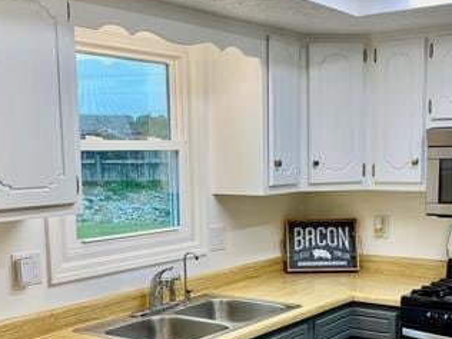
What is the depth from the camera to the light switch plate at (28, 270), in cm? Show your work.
Opposite edges: (26, 252), (26, 288)
True size across the line of sight ~ 12.9 cm
Size in the image = 288 - 252 = 36 px
Focal length ~ 680 px
Depth = focal length * true size / size in the image = 680 * 12.9 / 36 = 243.7 cm
